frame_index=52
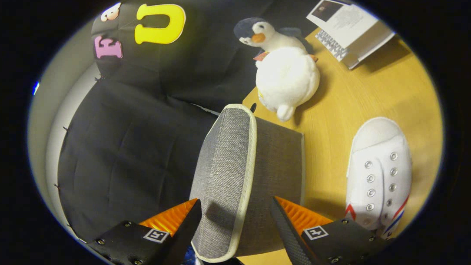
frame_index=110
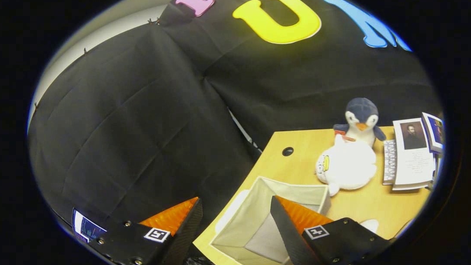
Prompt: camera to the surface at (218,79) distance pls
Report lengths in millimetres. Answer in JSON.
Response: {"estimate_mm": 861}

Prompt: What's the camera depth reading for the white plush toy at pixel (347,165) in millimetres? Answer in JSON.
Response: {"estimate_mm": 272}

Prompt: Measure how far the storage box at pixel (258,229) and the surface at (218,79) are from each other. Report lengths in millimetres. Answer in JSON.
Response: {"estimate_mm": 918}

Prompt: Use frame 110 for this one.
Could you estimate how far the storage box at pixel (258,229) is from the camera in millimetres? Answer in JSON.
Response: {"estimate_mm": 338}

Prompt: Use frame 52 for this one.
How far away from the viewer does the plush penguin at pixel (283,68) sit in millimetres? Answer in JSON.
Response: {"estimate_mm": 237}

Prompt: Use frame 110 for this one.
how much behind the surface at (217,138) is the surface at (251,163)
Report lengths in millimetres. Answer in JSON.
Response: {"estimate_mm": 150}

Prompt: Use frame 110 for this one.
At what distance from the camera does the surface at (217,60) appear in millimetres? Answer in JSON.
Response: {"estimate_mm": 738}

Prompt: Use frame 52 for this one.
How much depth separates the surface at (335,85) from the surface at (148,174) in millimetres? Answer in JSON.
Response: {"estimate_mm": 574}

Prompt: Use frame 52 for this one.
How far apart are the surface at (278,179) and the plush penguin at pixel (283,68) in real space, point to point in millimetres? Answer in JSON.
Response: {"estimate_mm": 227}

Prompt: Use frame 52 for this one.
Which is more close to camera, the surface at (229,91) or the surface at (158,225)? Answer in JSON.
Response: {"estimate": "surface at (158,225)"}

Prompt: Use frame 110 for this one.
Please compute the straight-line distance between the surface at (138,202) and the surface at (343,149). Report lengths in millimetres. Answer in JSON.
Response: {"estimate_mm": 1039}

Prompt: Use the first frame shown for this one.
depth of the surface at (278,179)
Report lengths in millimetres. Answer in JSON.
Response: {"estimate_mm": 186}

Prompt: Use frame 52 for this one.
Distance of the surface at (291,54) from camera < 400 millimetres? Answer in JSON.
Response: {"estimate": true}

